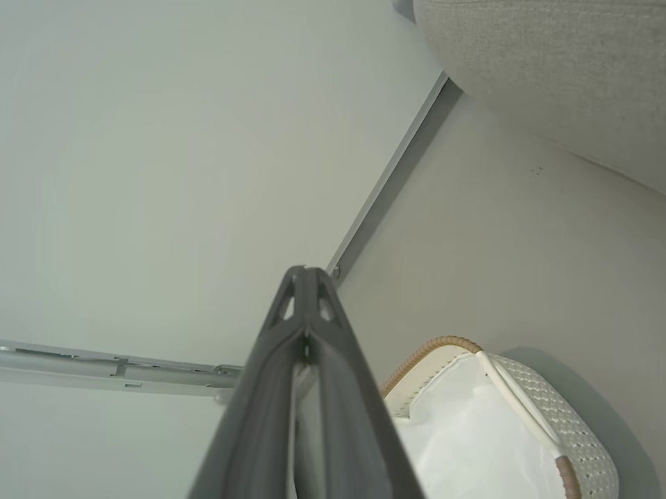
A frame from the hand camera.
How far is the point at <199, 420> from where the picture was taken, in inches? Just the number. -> 30.1
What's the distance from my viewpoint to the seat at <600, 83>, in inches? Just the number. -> 8.1
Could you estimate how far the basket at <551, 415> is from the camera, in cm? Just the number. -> 34.5
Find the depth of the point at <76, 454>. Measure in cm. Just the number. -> 58.2
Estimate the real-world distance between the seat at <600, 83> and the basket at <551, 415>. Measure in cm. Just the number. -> 29.6
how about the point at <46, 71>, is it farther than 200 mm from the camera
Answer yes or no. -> yes
